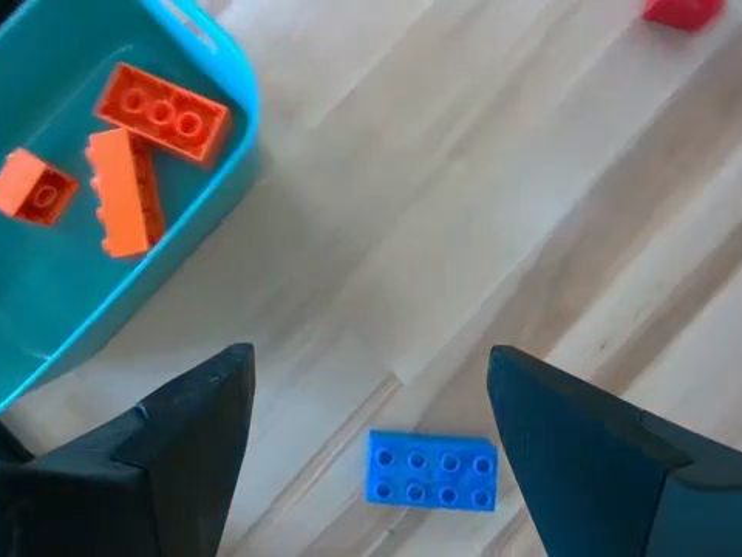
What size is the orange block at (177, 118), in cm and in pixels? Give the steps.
Physical size ≈ 6.9 cm
Opposite edges: (107, 85), (222, 140)
Apparent size = sqrt((222 - 107)^2 + (140 - 85)^2) = 127 px
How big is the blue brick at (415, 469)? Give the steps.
Physical size ≈ 6.7 cm
Opposite edges: (367, 466), (497, 476)
Apparent size = sqrt((497 - 367)^2 + (476 - 466)^2) = 130 px
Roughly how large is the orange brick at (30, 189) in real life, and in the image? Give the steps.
Physical size ≈ 3.4 cm
Opposite edges: (14, 217), (47, 163)
Apparent size = sqrt((47 - 14)^2 + (217 - 163)^2) = 63 px
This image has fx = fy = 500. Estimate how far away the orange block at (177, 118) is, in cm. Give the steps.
Distance = focal length * physical size / apparent size = 500 * 6.9 / 127 = 27.2 cm
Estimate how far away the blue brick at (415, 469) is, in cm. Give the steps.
Distance = focal length * physical size / apparent size = 500 * 6.7 / 130 = 25.8 cm
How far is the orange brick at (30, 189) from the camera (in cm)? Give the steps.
Distance = focal length * physical size / apparent size = 500 * 3.4 / 63 = 27.0 cm
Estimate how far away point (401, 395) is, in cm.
27.9
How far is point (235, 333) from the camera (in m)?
0.286
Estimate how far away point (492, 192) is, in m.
0.282
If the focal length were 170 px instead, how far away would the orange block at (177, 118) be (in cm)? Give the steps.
Distance = focal length * physical size / apparent size = 170 * 6.9 / 127 = 9.2 cm
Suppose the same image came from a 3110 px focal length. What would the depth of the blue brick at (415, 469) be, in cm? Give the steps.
Distance = focal length * physical size / apparent size = 3110 * 6.7 / 130 = 160.3 cm
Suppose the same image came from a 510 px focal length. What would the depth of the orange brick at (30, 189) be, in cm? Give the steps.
Distance = focal length * physical size / apparent size = 510 * 3.4 / 63 = 27.5 cm
